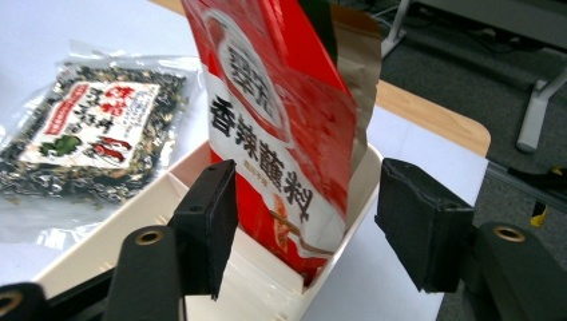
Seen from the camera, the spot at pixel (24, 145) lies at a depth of 279 mm.
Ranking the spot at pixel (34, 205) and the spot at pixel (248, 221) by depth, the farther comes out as the spot at pixel (34, 205).
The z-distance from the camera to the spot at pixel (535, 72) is 1549 mm.
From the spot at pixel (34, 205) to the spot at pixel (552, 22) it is 1770 mm.
